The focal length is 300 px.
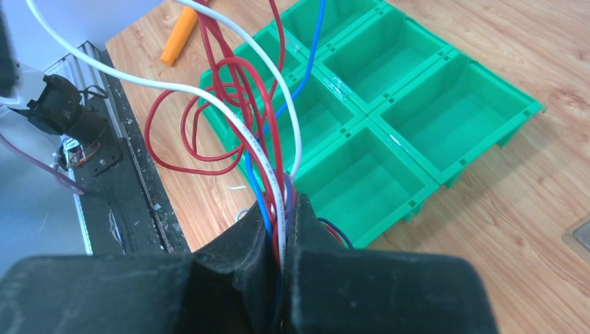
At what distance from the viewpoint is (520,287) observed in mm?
330

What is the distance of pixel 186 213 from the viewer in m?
0.483

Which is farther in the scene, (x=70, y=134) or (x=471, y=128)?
(x=70, y=134)

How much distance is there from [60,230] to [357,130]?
556 mm

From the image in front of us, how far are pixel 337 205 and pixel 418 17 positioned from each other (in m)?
0.354

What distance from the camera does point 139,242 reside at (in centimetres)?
48.5

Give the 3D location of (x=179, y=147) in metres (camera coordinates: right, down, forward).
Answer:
(-0.203, -0.032, 0.540)

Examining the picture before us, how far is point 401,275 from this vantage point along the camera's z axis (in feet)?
0.106

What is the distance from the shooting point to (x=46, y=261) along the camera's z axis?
3.4 cm

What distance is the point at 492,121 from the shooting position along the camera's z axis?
0.403m

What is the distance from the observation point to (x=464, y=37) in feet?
1.527

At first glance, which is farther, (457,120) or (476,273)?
(457,120)

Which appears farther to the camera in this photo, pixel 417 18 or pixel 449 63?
pixel 417 18

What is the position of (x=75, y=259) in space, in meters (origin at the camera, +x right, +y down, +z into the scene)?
(-0.025, 0.011, 0.034)

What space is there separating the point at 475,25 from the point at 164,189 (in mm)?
581

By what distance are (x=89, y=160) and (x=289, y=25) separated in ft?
1.510

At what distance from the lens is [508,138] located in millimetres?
373
